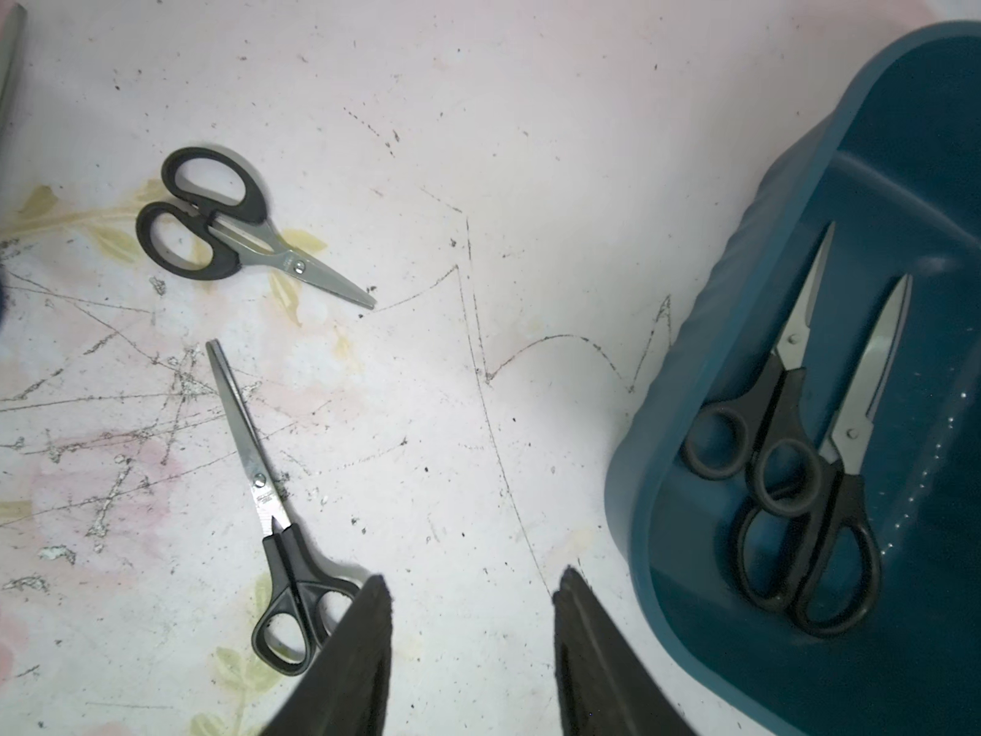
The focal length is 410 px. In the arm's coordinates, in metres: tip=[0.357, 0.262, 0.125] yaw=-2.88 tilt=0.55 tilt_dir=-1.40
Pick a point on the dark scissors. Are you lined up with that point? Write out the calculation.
Dark scissors: pixel (836, 512)
Where the gripper would land: (458, 490)
Gap right in the image ≈ 0.179 m
Gap up in the image ≈ -0.005 m
Image right, in the arm's axes = (cos(yaw), sin(yaw)) = (cos(-2.88), sin(-2.88)) = (-0.966, -0.259)
Image up, in the arm's axes = (-sin(yaw), cos(yaw)) = (0.259, -0.966)
Move = gap right × image right + gap up × image up = 0.179 × (-0.966, -0.259) + (-0.005) × (0.259, -0.966) = (-0.174, -0.042) m
Target = tip + move = (0.357, 0.262) + (-0.174, -0.042) = (0.183, 0.220) m
Length of the move = √((-0.174)² + (-0.042)²) = 0.179 m
Lined up (within 0.02 m)? 0.179 ≥ 0.02, so no
